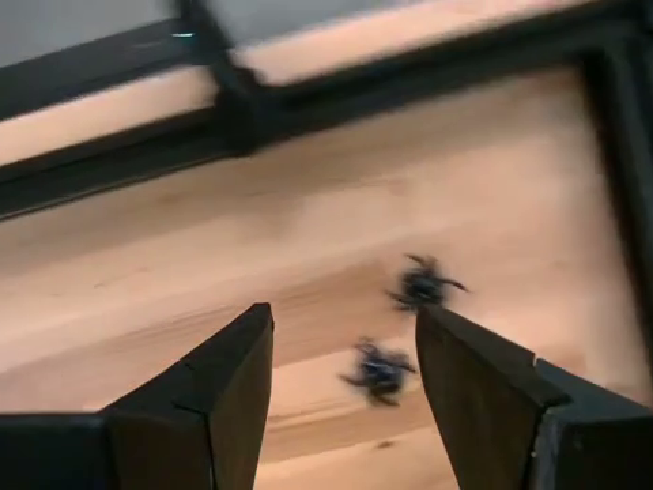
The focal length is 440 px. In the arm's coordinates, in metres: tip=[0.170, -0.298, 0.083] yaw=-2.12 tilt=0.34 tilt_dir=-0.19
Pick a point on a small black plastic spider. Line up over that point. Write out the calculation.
Small black plastic spider: pixel (423, 281)
Going straight down, the gripper lands at: (358, 278)
Error right in the image ≈ 0.028 m
Error up in the image ≈ 0.000 m
Image right, in the arm's axes = (cos(yaw), sin(yaw)) = (cos(-2.12), sin(-2.12)) = (-0.522, -0.853)
Image up, in the arm's axes = (-sin(yaw), cos(yaw)) = (0.853, -0.522)
Move = error right · image right + error up · image up = 0.028 · (-0.522, -0.853) + 0.000 · (0.853, -0.522) = (-0.015, -0.024) m
Target = tip + move = (0.170, -0.298) + (-0.015, -0.024) = (0.155, -0.322) m
Distance to move = √((-0.015)² + (-0.024)²) = 0.028 m
Lined up before the move (within 0.02 m)? 0.028 ≥ 0.02, so no
